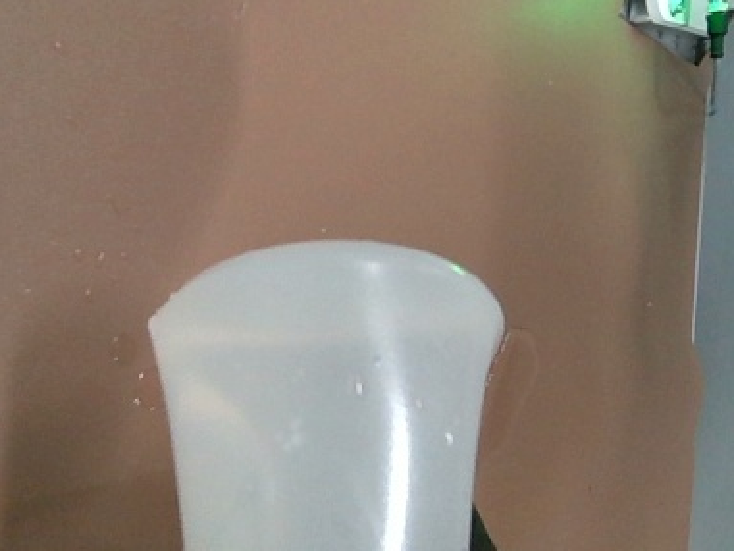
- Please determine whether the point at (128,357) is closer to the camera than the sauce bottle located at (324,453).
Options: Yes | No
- No
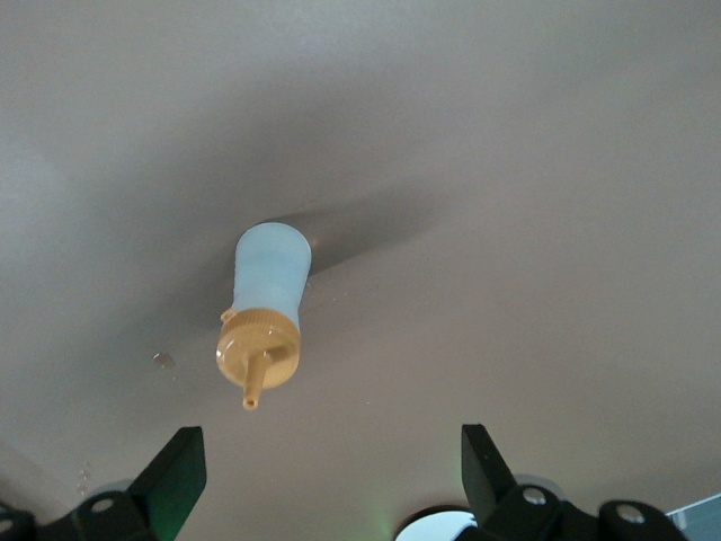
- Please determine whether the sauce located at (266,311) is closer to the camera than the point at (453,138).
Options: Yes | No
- Yes
